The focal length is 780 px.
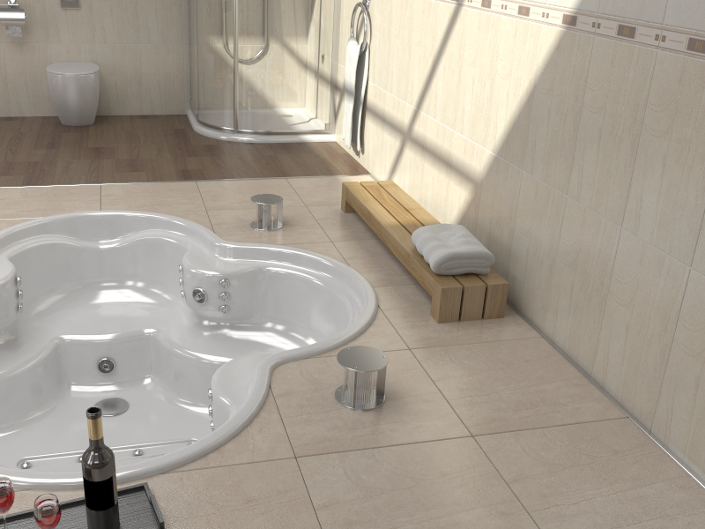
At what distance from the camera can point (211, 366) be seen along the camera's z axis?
10.7ft

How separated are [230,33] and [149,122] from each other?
1.00 metres

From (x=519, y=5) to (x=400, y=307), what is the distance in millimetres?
1154

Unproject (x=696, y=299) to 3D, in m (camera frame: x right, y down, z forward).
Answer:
(0.88, 0.09, 2.04)

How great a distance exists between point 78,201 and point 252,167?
1079mm

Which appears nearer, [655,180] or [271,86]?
[655,180]

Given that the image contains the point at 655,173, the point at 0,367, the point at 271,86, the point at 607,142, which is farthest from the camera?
the point at 271,86

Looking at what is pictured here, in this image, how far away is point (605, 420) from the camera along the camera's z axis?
2.29 metres

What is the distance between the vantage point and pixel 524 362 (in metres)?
2.57

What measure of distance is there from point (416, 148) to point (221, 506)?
2.38 m

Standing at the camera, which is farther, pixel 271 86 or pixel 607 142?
pixel 271 86

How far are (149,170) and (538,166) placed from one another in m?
2.42

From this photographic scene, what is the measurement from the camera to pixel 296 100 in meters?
5.06

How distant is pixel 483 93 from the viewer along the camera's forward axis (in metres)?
3.11

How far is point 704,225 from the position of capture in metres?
2.00

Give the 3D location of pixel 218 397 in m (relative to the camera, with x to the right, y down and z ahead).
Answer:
(-0.41, 0.41, 2.38)

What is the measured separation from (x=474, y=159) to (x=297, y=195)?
117cm

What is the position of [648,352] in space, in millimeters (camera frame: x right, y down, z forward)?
(829, 247, 2233)

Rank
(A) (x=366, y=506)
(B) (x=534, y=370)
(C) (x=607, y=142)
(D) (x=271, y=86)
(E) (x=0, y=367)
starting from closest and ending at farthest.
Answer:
(A) (x=366, y=506), (C) (x=607, y=142), (B) (x=534, y=370), (E) (x=0, y=367), (D) (x=271, y=86)

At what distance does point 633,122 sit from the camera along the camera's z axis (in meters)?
2.24

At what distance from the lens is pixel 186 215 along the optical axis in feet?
12.2

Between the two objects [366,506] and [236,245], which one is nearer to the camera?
[366,506]

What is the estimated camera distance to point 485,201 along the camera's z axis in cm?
315
